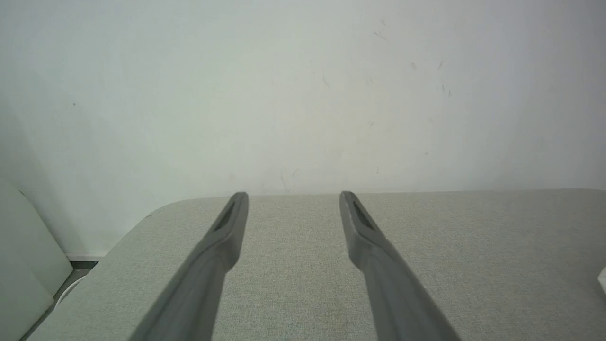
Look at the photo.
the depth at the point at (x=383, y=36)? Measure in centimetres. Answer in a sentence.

The estimated depth of the point at (x=383, y=36) from the camera is 49.4 cm.

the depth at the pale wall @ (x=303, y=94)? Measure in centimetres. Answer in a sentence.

The estimated depth of the pale wall @ (x=303, y=94) from the camera is 53.9 cm.

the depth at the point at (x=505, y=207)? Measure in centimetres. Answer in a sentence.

The estimated depth of the point at (x=505, y=207) from the camera is 38.4 cm.

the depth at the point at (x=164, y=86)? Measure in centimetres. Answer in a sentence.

The estimated depth of the point at (x=164, y=86) from the camera is 52.9 cm.

